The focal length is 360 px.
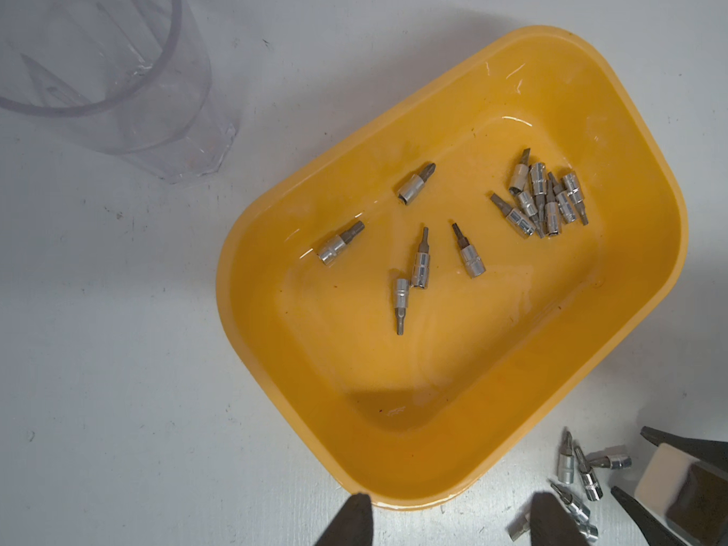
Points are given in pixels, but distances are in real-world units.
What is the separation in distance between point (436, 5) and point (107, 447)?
34.5 cm

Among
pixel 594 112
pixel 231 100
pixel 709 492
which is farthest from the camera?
pixel 231 100

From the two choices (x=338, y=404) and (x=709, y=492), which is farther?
(x=338, y=404)

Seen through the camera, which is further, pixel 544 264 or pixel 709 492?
pixel 544 264

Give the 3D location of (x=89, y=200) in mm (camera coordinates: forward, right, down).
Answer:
(238, -156, -39)

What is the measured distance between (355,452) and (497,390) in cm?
9.2

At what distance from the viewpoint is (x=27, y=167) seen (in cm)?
23.7

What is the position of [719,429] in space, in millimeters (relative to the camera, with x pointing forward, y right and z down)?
(250, 295, 122)

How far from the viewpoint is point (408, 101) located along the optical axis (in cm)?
18.9

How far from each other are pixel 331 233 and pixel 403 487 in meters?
0.144

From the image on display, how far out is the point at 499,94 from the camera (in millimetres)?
234

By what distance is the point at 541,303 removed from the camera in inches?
9.63

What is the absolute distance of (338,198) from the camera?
21.8 cm

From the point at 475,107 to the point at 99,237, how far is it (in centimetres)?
24.0

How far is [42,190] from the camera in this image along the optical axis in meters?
0.237

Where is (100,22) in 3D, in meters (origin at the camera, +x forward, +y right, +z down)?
(0.199, -0.123, -0.111)

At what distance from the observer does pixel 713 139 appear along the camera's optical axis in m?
0.276

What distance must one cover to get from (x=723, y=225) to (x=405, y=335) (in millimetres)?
297

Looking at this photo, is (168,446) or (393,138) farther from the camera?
(168,446)

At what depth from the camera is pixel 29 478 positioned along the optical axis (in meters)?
0.226

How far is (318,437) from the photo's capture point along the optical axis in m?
0.174

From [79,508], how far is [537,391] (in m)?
0.267

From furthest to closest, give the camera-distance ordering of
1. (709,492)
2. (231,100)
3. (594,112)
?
1. (231,100)
2. (594,112)
3. (709,492)
